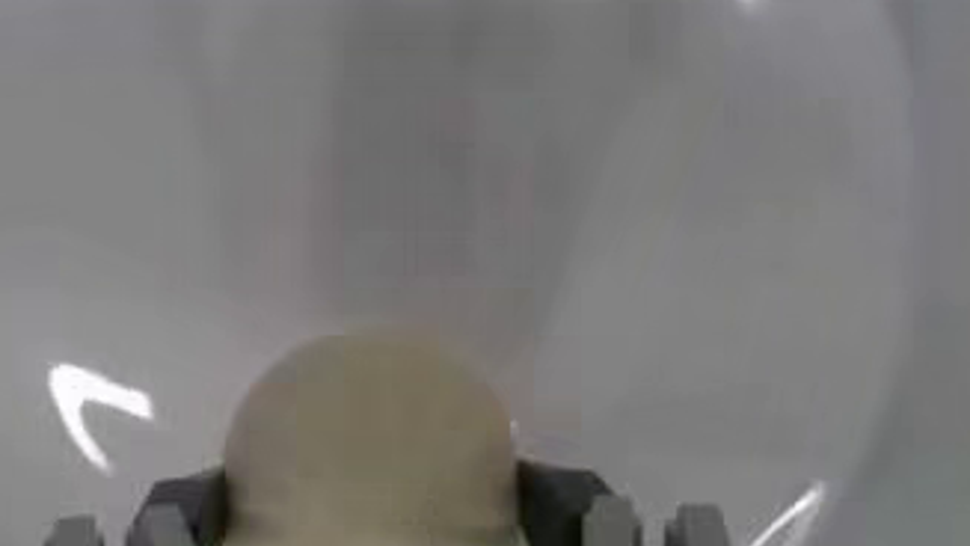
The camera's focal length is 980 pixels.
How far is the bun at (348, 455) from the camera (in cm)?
22.9
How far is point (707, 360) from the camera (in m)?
0.274
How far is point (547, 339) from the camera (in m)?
0.274
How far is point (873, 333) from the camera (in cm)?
27.4
